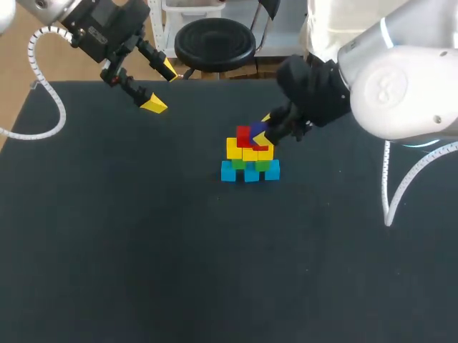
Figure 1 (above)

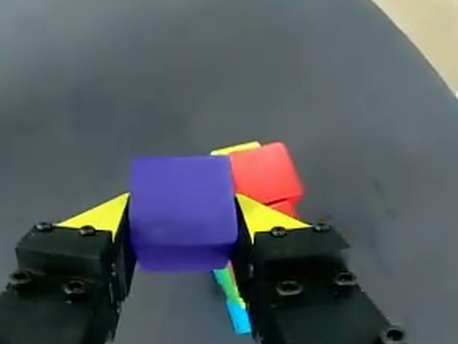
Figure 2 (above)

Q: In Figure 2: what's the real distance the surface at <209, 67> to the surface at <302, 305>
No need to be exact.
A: about 318mm
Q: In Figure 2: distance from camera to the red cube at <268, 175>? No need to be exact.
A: about 159mm
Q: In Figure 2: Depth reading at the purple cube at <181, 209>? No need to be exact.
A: about 89mm
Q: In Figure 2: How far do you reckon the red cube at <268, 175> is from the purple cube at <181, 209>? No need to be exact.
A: about 77mm
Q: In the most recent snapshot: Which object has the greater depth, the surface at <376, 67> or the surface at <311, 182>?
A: the surface at <376, 67>
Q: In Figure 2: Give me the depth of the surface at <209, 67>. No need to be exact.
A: about 352mm
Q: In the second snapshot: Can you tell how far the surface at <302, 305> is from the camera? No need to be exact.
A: about 72mm
